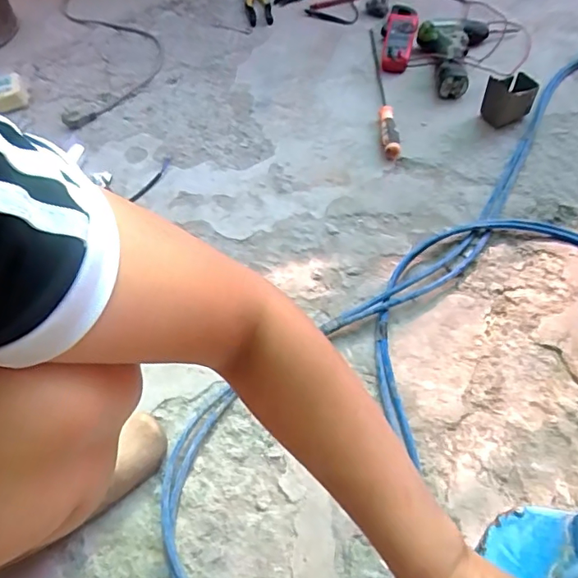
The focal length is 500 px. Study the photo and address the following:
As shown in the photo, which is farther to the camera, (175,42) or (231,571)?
(175,42)

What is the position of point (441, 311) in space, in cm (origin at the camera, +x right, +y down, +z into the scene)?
(20.6, 3.1, 67.5)

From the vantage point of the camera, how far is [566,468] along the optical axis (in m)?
0.558

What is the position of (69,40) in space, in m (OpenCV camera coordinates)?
(-0.509, -0.576, 1.153)

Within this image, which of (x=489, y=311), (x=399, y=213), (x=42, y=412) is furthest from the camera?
(x=399, y=213)

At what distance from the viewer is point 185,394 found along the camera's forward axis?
631mm

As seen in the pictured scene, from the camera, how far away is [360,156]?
0.857 m

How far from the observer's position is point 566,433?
1.888ft

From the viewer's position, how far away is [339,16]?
110.7 cm

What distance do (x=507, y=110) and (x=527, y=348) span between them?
1.463ft

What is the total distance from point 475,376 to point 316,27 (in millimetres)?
850

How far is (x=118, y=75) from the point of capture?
102.5cm

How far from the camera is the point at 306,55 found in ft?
3.276

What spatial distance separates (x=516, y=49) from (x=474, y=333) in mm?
661

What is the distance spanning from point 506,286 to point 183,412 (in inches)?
18.41

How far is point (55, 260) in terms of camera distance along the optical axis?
193mm

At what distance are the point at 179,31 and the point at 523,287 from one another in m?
0.898

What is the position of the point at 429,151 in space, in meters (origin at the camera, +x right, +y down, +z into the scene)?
(0.240, -0.234, 0.851)

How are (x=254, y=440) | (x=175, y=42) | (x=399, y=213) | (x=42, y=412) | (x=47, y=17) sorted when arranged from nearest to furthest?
(x=42, y=412) < (x=254, y=440) < (x=399, y=213) < (x=175, y=42) < (x=47, y=17)

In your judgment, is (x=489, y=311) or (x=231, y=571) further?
(x=489, y=311)

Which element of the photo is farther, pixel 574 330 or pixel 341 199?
pixel 341 199

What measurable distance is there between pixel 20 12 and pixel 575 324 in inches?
54.62

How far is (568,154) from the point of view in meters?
0.817
